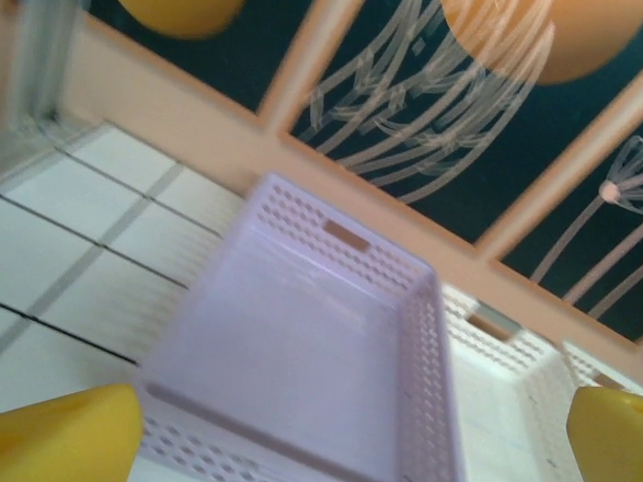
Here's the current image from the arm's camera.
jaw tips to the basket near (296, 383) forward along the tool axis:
245 mm
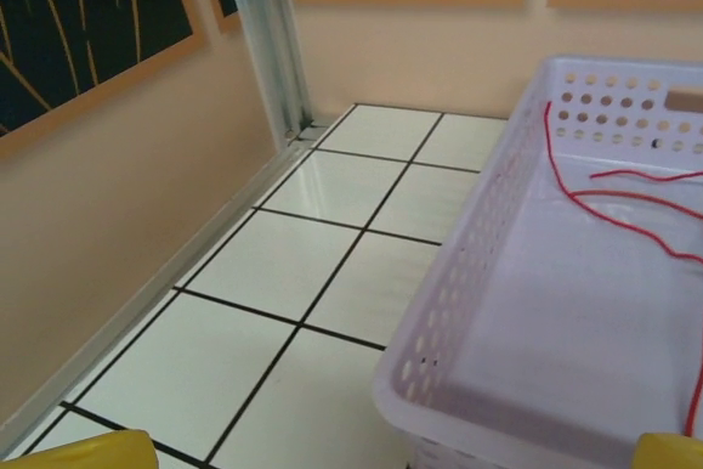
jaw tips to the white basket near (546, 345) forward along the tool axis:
163 mm
